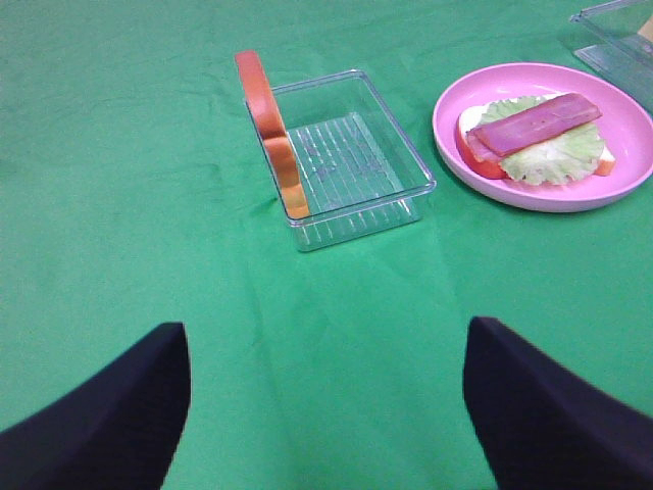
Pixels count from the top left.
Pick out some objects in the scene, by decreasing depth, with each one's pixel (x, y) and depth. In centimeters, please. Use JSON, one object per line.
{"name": "clear plastic container", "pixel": [621, 32], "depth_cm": 64.6}
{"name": "bread slice", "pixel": [469, 117], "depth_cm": 52.3}
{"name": "pink plate", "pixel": [628, 130], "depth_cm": 50.8}
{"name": "clear plastic container", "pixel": [360, 174], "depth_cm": 50.7}
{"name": "ham slice", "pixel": [551, 118], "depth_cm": 48.9}
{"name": "tomato slice", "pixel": [486, 168], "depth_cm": 48.1}
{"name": "lettuce leaf", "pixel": [574, 154], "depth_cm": 47.6}

